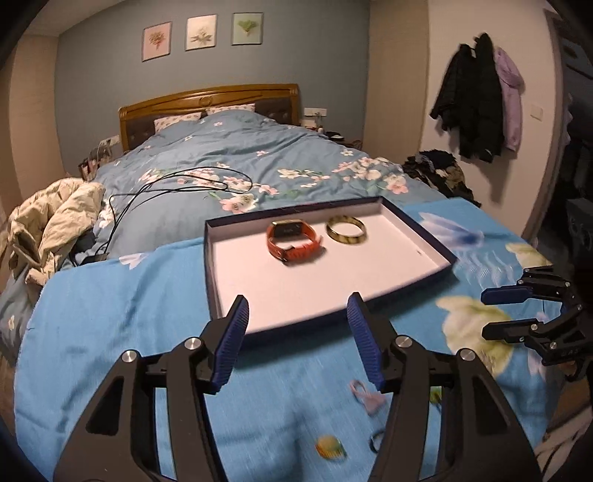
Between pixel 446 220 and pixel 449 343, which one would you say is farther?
pixel 446 220

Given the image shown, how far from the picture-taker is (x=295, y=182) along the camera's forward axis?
807mm

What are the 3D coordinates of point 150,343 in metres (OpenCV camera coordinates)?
(-0.143, 0.100, 0.172)

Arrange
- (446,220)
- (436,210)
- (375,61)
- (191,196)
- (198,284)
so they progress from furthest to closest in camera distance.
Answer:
(375,61) → (191,196) → (436,210) → (446,220) → (198,284)

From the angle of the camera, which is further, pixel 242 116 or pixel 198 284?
pixel 242 116

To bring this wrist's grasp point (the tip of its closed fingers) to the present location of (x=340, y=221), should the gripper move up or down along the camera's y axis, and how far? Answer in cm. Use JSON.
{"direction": "up", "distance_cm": 6.5}

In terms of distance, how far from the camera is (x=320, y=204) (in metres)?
0.350

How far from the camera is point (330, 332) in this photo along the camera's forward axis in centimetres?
20.3

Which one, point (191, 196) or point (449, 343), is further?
point (191, 196)

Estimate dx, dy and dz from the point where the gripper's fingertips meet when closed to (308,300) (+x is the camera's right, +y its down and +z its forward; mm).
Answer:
(11, 29, 104)

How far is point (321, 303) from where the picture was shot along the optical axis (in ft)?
0.758

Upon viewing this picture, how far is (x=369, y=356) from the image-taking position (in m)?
0.079

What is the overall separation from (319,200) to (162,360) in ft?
2.205

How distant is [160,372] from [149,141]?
1.994 metres

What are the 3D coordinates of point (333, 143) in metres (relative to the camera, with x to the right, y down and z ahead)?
(0.191, -0.509, 1.122)

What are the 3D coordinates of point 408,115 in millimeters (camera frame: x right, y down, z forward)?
(1053, -1181, 1737)

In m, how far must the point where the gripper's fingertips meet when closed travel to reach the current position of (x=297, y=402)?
0.094

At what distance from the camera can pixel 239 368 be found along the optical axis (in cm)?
16.8

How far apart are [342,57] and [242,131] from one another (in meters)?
1.582

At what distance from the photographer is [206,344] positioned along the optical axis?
0.253 ft

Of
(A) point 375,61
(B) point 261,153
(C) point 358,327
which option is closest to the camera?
(C) point 358,327

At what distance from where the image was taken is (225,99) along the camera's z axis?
1.770 metres

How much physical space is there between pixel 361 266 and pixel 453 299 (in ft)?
0.426

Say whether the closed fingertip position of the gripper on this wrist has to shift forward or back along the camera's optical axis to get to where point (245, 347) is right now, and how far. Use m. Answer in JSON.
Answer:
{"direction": "forward", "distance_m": 0.048}

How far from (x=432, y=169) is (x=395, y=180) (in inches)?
36.18

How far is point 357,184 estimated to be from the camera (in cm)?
78.7

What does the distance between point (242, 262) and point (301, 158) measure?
88.2cm
